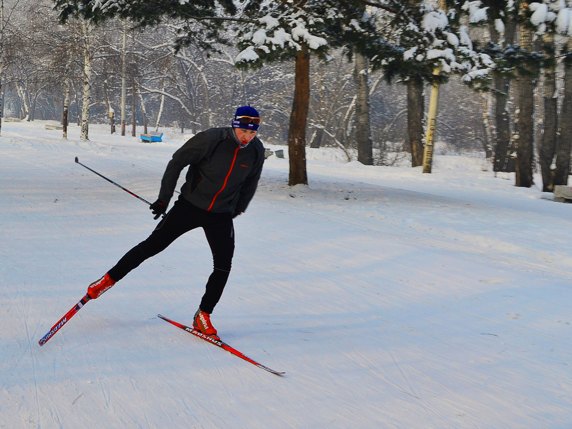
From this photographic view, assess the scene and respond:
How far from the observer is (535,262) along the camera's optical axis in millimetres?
7485

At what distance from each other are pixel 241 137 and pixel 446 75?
905 centimetres

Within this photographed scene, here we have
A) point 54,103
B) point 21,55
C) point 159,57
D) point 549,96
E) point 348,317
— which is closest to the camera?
point 348,317

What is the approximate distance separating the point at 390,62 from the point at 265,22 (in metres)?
3.05

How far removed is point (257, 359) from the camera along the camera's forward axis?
12.3 feet

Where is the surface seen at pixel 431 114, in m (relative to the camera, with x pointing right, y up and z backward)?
(5.15, 3.55, -18.28)

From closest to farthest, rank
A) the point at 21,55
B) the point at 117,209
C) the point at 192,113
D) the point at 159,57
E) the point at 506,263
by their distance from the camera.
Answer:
the point at 506,263 < the point at 117,209 < the point at 21,55 < the point at 159,57 < the point at 192,113

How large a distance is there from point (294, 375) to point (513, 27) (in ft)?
75.5

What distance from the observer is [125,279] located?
17.7 feet

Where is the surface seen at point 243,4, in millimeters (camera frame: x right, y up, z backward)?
(-1122, 5619, -13785)

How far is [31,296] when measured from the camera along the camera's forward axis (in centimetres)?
467

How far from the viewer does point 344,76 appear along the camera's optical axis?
4177cm

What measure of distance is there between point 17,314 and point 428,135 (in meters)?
16.9

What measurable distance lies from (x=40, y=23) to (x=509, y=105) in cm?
3664

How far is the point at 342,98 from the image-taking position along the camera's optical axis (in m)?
39.7

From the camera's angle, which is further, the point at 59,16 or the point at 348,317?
the point at 59,16

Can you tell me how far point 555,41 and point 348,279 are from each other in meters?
10.6

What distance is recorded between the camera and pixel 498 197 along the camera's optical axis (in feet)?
49.1

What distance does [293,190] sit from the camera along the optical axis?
1337cm

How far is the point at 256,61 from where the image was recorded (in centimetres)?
1125

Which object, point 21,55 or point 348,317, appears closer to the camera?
point 348,317

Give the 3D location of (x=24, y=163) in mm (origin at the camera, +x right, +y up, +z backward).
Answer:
(-8220, 1618, -16276)

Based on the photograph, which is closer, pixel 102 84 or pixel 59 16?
pixel 59 16
